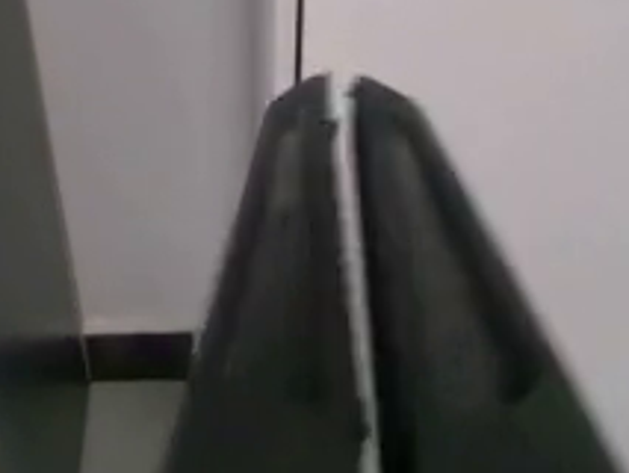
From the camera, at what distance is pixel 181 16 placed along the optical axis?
67.0 cm

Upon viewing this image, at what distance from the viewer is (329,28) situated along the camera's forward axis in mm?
399

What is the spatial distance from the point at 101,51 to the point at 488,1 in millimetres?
366

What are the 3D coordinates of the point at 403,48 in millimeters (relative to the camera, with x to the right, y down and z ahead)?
(38, -81, 413)

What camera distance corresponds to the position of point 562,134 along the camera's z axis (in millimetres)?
459

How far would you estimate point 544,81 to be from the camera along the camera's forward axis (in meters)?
0.435

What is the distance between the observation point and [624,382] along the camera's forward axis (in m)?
0.609

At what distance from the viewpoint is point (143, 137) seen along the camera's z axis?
2.446ft

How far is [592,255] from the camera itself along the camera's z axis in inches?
20.51

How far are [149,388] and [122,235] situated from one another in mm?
169

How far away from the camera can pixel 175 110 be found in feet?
2.396

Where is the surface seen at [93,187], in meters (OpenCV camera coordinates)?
(-0.180, -0.040, 0.777)

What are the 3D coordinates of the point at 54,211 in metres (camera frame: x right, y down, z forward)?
(-0.203, -0.019, 0.744)

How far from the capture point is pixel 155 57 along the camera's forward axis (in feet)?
2.273
